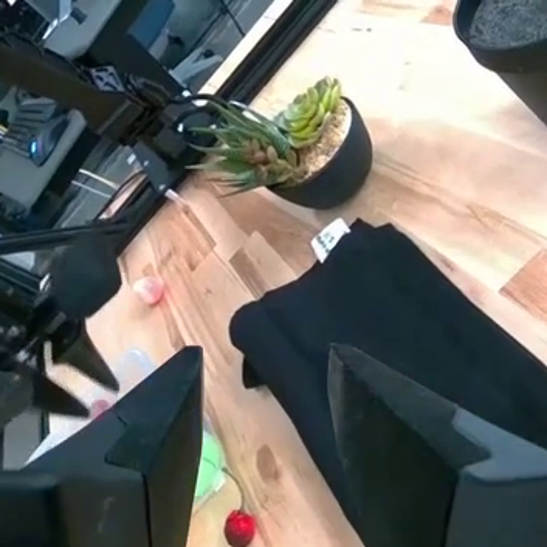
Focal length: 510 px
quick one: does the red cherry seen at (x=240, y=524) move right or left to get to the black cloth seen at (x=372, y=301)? Right
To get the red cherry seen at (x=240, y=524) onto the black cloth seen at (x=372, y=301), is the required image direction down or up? Up
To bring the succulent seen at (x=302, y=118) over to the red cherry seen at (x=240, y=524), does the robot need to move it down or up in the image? Down
